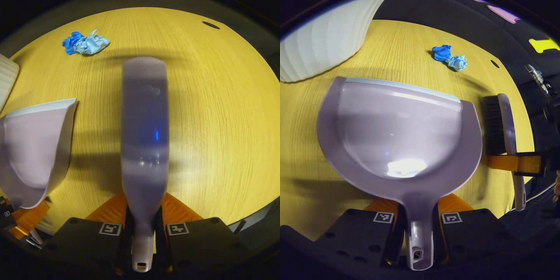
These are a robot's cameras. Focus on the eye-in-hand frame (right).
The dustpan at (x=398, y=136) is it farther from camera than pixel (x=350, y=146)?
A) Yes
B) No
A)
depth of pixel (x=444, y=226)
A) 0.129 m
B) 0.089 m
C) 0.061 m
C)
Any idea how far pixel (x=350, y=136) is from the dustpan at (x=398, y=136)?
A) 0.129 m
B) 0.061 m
B)
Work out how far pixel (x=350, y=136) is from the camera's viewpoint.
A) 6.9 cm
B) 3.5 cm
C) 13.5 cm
C)
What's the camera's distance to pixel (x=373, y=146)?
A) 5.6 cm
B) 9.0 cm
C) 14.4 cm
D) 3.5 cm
C)
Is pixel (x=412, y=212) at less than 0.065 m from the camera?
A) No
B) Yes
A)
